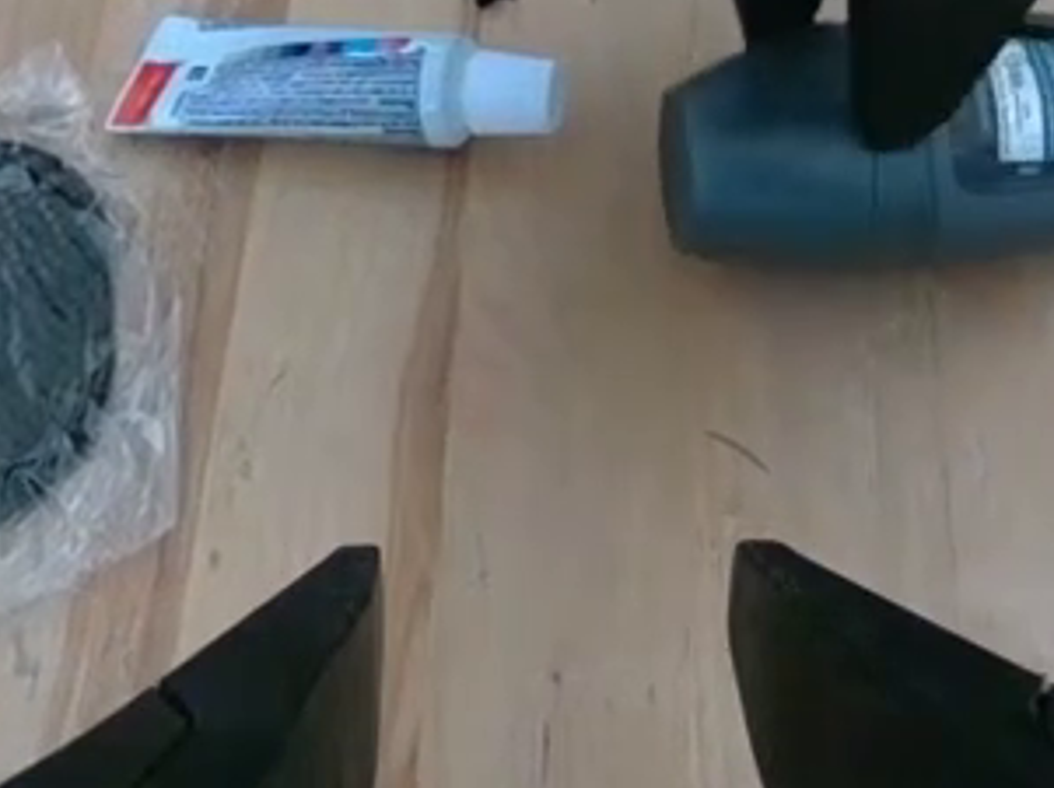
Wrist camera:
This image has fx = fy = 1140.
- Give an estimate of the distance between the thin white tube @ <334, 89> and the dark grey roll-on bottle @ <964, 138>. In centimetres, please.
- About 12.4 cm.
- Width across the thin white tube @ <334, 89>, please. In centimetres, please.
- Around 2.5 cm across.
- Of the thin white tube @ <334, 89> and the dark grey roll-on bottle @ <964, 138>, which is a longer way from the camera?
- The thin white tube is the more distant one.
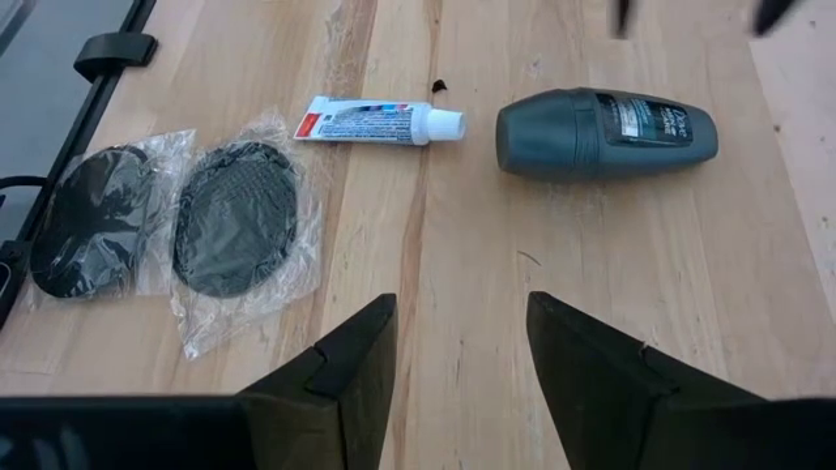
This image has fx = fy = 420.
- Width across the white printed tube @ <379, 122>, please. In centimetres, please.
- Around 2.6 cm across.
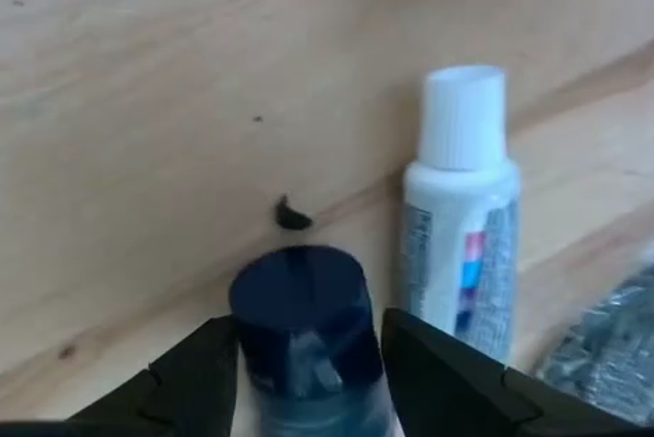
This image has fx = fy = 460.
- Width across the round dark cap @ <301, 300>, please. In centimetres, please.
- Around 2.8 cm across.
